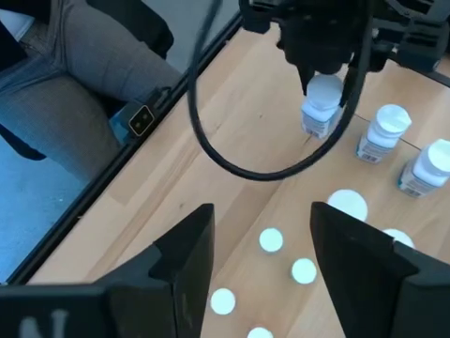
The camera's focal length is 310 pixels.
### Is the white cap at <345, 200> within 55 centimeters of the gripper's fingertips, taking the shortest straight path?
Yes.

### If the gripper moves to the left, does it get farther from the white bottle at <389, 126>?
Yes.

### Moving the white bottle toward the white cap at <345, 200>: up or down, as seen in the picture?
Down.

